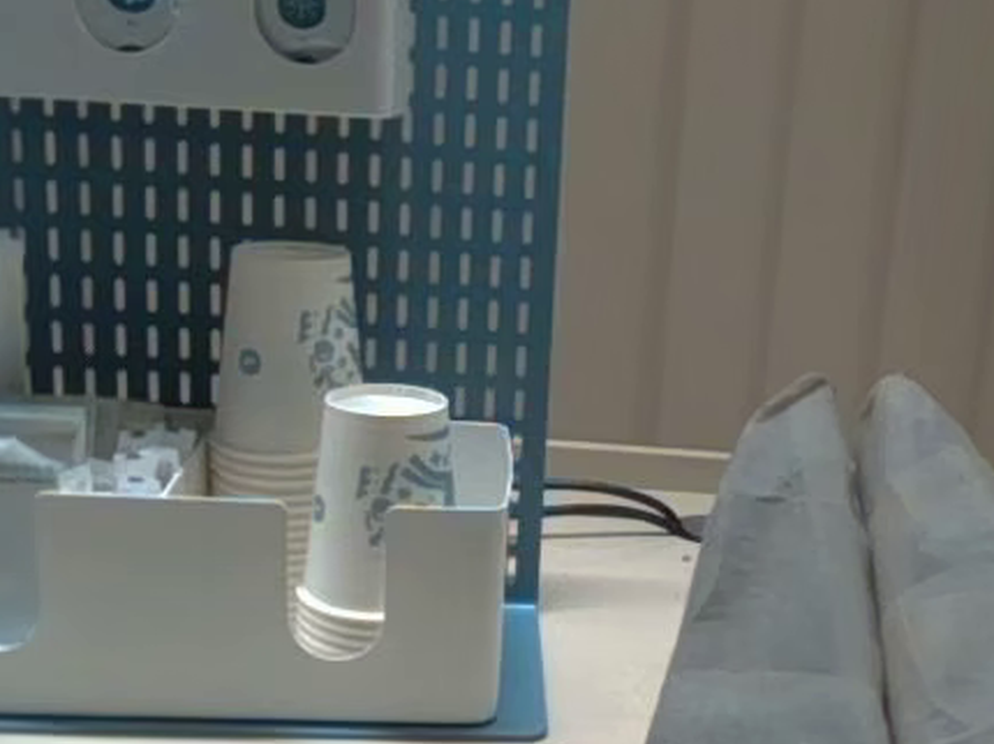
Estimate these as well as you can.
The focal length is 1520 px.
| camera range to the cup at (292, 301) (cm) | 67.1 |
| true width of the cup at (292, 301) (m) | 0.061 |
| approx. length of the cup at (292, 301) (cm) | 9.4 |
